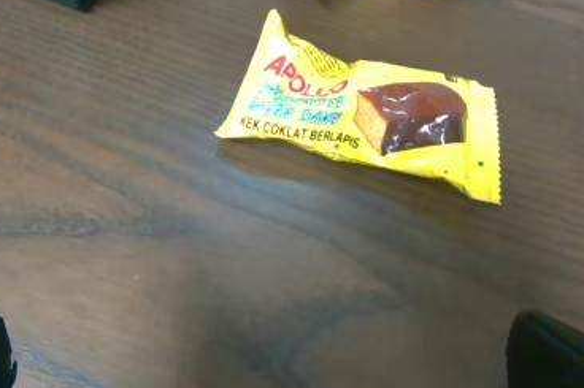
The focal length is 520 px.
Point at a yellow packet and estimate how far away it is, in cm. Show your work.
Pixel: (394, 117)
Edges: (247, 74), (496, 134)
Size in pixels = √((496 - 247)² + (134 - 74)²) = 256 px
Physical size ≈ 10.2 cm
Distance = focal length × physical size / size in pixels = 520 × 10.2 / 256 = 20.7 cm
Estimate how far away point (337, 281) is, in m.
0.188
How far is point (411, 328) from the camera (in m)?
0.183
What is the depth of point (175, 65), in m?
0.223
